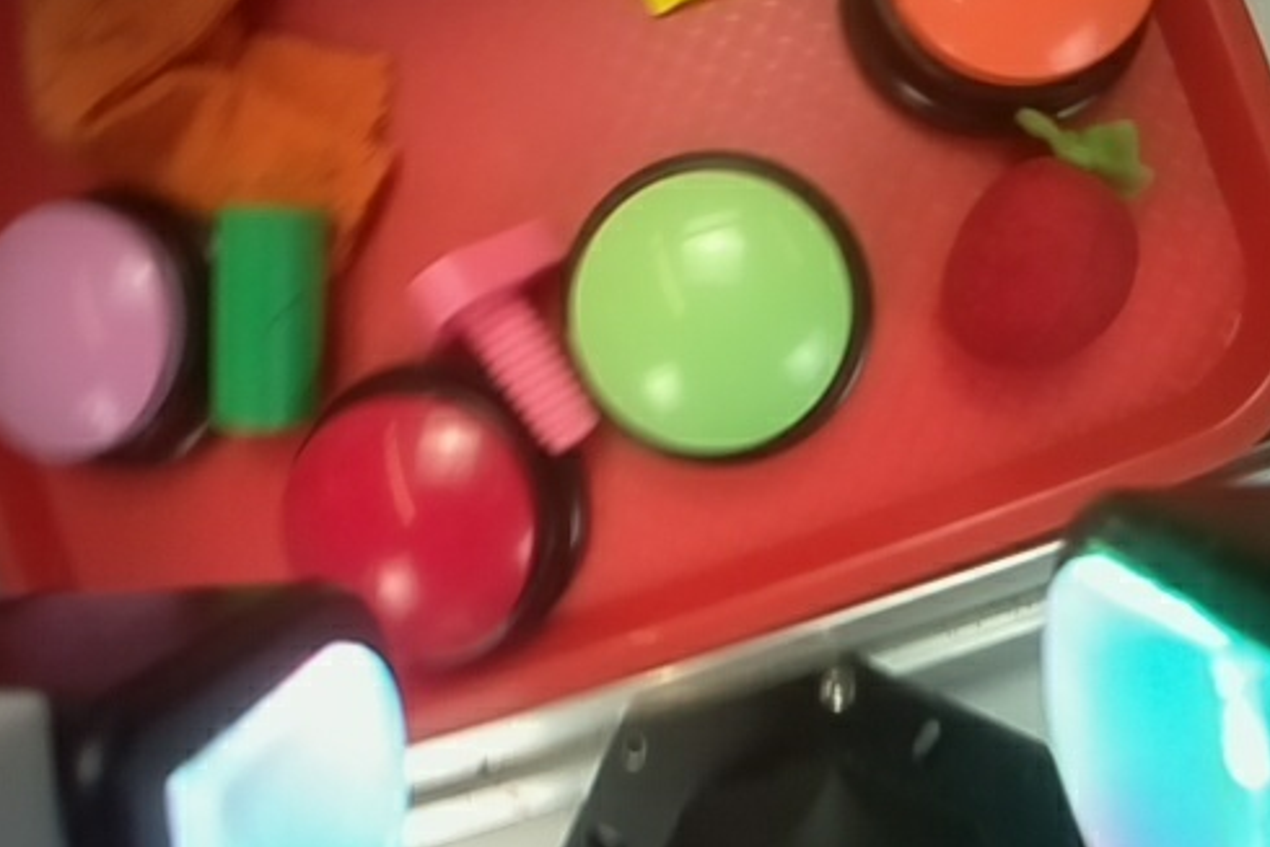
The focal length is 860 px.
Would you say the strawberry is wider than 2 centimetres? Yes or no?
yes
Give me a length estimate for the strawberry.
~6.2 centimetres
